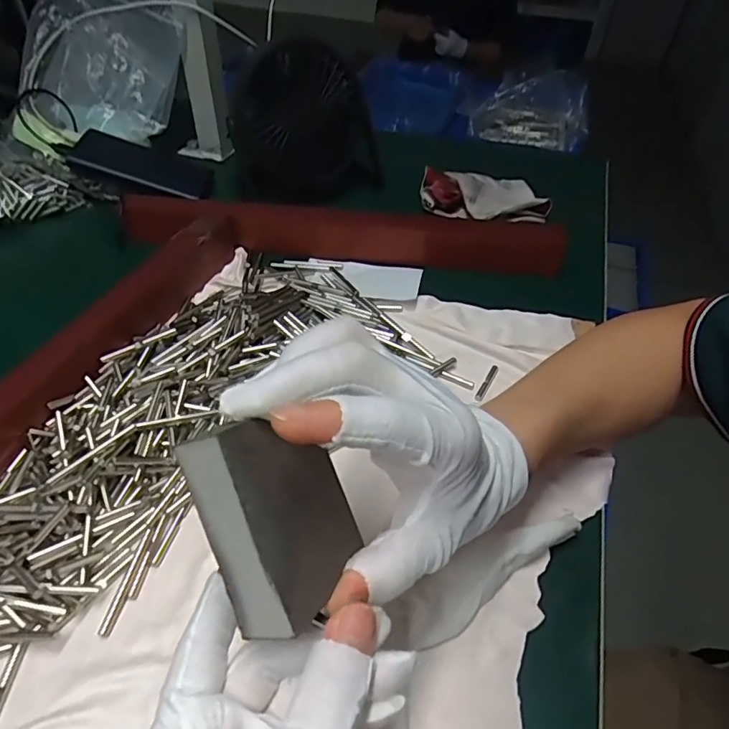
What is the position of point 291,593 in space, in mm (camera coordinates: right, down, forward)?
(-23, 72, 165)

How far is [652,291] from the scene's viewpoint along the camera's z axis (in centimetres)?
135.9

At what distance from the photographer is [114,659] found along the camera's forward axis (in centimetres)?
25.0

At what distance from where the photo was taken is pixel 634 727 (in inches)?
16.77

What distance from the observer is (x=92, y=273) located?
21.82 inches

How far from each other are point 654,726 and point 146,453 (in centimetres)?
44.7

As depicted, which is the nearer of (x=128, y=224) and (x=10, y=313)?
(x=128, y=224)

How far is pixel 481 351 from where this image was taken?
0.392m

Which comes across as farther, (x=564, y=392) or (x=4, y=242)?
(x=4, y=242)

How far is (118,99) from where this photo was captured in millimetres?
570

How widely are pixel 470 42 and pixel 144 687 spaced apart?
2.075 meters

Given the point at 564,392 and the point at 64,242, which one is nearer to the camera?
the point at 564,392

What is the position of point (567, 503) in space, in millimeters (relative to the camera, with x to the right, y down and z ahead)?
(119, 82, 308)

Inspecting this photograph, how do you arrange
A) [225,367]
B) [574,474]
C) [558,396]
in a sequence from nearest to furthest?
[558,396] < [574,474] < [225,367]

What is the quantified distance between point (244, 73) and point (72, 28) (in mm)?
227

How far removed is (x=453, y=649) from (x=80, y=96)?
624 millimetres

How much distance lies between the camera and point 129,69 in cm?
56.1

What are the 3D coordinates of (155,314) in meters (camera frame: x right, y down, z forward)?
(-0.166, -0.039, 0.413)

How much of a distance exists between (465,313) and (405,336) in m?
0.061

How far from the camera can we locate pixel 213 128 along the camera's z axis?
0.584 meters

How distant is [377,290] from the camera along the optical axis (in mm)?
431

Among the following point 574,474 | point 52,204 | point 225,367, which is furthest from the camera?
point 52,204

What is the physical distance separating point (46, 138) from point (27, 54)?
8.2 centimetres
